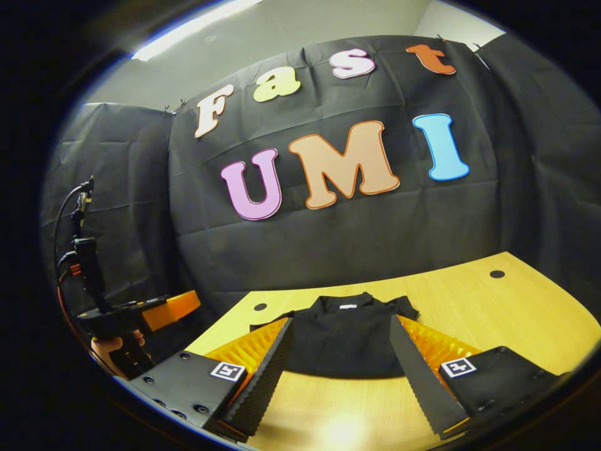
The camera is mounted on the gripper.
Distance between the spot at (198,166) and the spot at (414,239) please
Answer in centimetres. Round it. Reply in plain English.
The segment joining the spot at (198,166) and the spot at (414,239) has a length of 99 centimetres.
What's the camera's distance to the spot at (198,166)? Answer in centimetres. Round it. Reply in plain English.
The depth of the spot at (198,166) is 86 centimetres.
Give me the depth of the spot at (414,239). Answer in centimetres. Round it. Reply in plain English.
The estimated depth of the spot at (414,239) from the camera is 65 centimetres.
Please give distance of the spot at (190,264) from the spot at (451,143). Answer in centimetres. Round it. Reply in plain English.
The distance of the spot at (190,264) from the spot at (451,143) is about 132 centimetres.
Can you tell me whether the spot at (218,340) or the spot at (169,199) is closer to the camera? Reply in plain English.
Looking at the spot at (218,340) and the spot at (169,199), what sits nearer the lens is the spot at (218,340).
